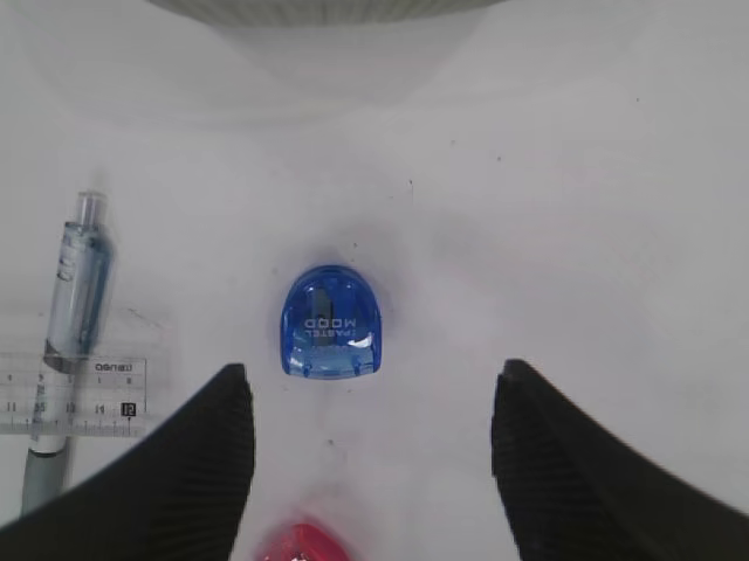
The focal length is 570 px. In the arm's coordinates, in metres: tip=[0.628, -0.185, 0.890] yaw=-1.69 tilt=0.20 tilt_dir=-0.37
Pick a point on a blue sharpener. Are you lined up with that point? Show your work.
Blue sharpener: at (332, 324)
Going straight down, the gripper lands at: (354, 272)
Offset right in the image ≈ -0.008 m
Offset up in the image ≈ -0.016 m
Image right, in the arm's axes = (cos(yaw), sin(yaw)) = (cos(-1.69), sin(-1.69)) = (-0.119, -0.993)
Image up, in the arm's axes = (-sin(yaw), cos(yaw)) = (0.993, -0.119)
Move = offset right * image right + offset up * image up = -0.008 * (-0.119, -0.993) + (-0.016) * (0.993, -0.119) = (-0.015, 0.010) m
Goal = tip + move = (0.628, -0.185) + (-0.015, 0.010) = (0.613, -0.175) m
Distance to move = sqrt((-0.015)^2 + 0.010^2) = 0.018 m
Lined up (within 0.02 m)? 0.018 < 0.02, so yes
